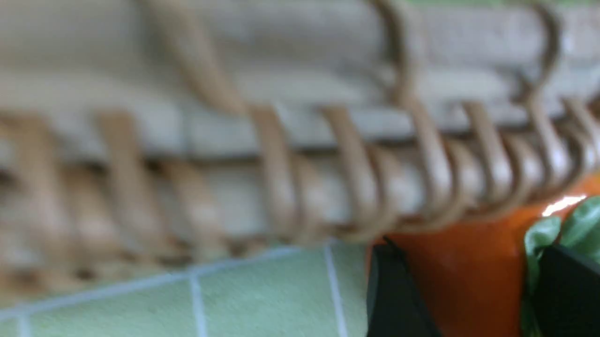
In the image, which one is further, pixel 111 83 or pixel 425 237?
pixel 425 237

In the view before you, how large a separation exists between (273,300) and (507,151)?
9.2 centimetres

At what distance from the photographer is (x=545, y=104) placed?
0.087 metres

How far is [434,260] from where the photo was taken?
10.2cm

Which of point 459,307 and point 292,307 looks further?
point 292,307

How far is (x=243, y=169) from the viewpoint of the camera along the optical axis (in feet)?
0.246

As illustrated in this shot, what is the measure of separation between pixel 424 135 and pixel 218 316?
0.308ft

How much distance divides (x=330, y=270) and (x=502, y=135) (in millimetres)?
84

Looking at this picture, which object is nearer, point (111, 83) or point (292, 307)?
point (111, 83)

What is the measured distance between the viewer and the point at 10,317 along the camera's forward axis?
0.118 metres

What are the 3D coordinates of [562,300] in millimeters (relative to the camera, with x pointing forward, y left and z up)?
(97, -59, -29)

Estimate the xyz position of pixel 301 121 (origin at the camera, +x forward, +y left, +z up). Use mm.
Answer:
(78, 0, 10)

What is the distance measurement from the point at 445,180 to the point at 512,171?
16 millimetres

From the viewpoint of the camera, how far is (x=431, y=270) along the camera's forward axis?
0.102 meters

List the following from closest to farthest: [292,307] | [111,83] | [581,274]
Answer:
1. [111,83]
2. [581,274]
3. [292,307]

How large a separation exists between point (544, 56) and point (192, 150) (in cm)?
7.0

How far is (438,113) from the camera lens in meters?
0.083

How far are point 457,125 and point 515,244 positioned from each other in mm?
36

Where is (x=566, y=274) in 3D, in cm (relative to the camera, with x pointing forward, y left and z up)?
(9.9, -6.1, -2.3)

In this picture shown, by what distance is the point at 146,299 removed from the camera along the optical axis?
131 mm

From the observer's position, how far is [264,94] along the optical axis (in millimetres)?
76

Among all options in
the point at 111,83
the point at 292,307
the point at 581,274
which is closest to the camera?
the point at 111,83

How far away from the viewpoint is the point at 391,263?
0.104m
